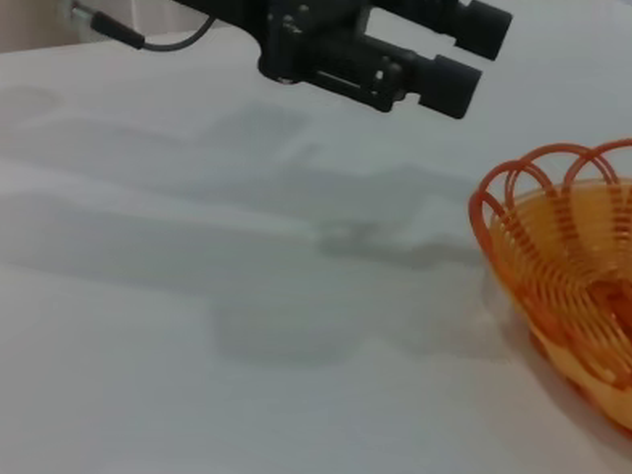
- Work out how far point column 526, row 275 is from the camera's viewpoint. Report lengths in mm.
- 386mm or so.
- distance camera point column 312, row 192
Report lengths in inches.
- The camera is 19.0in from point column 312, row 192.
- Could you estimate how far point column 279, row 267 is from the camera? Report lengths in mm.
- About 422mm from the camera.
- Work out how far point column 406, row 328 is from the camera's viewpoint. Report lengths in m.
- Point column 406, row 328 sits about 0.378m away.
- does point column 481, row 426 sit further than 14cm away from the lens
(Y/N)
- Y
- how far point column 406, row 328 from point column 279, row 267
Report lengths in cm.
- Just about 7.1cm.
